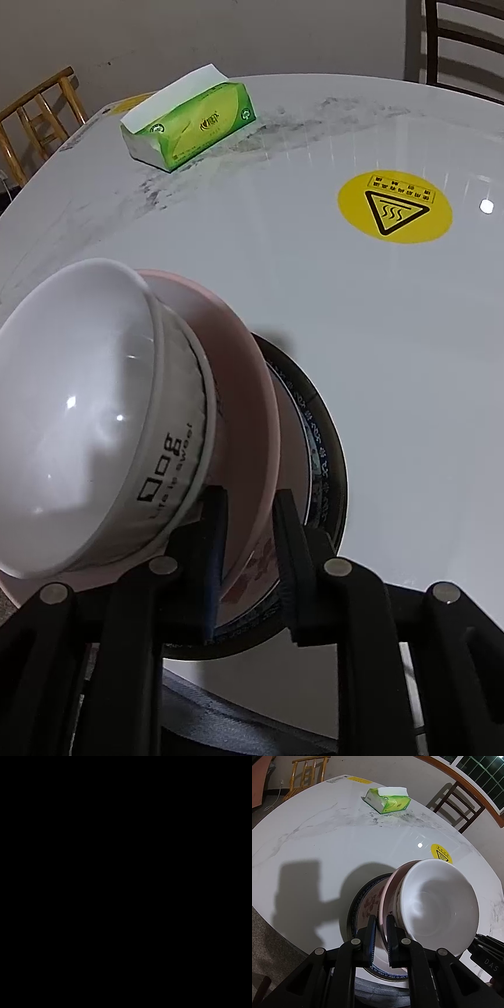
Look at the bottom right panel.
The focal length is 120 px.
Report the depth value at the white marble table near (316, 843).
9.1 inches.
How far from the camera would you say the blue-rimmed floral plate near (362, 899) is?
7.0 inches.
Camera-to-green tissue pack near (389, 801) range?
12.0 inches.
Which one is deeper in the image, the white bowl near (438, 905) or the pink plate near (390, 891)?
The white bowl.
